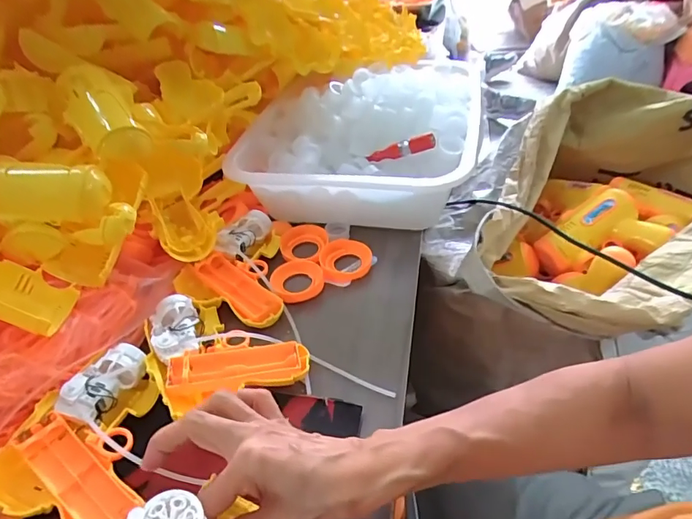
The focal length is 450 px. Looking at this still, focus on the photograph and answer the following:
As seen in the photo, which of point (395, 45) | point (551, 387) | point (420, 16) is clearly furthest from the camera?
point (420, 16)

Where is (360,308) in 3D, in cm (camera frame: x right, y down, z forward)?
(1.5, 5.1, 47.1)

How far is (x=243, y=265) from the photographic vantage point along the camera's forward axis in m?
0.486

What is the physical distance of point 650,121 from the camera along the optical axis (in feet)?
2.362

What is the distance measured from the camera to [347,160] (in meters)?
0.555

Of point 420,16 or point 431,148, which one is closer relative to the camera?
point 431,148

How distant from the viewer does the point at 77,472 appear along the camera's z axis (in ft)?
1.077

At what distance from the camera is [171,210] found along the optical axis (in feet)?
1.851

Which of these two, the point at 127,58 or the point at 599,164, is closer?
the point at 127,58

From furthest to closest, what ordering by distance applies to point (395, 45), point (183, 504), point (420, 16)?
1. point (420, 16)
2. point (395, 45)
3. point (183, 504)

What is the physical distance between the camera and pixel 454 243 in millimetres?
651

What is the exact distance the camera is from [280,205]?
567 millimetres

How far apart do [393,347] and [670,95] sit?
65.6cm

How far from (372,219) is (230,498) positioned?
1.144 ft

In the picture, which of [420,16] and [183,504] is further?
[420,16]

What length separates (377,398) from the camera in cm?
38.0

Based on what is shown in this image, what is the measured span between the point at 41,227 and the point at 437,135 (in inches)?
16.51

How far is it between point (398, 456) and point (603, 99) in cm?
72.2

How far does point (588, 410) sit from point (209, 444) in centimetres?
25.0

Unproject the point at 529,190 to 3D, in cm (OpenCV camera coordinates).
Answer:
(27.3, -10.3, 67.1)

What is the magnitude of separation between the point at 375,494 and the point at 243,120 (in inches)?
20.19

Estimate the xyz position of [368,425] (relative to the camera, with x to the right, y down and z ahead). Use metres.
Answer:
(0.018, 0.136, 0.370)

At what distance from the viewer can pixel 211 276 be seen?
0.483 meters
